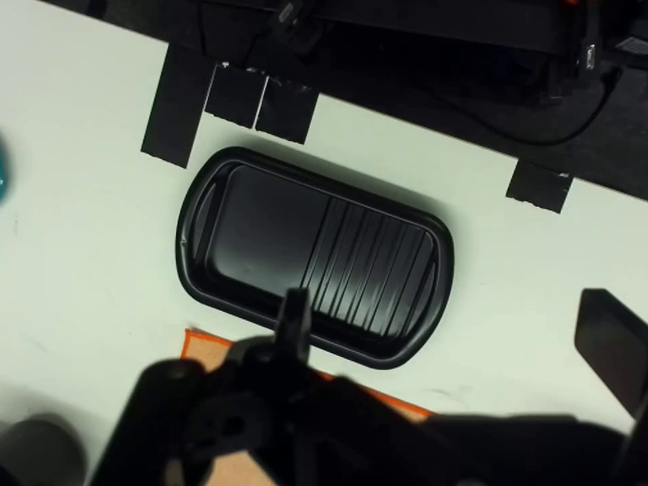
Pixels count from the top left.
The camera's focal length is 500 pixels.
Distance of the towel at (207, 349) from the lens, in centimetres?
52.1 centimetres.

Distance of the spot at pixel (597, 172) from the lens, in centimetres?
115.4 centimetres.

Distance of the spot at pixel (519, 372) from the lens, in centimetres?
46.6 centimetres.

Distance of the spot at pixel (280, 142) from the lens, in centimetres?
46.9 centimetres.

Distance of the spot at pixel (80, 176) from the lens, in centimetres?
51.4 centimetres.

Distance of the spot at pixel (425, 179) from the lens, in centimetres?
45.0 centimetres.

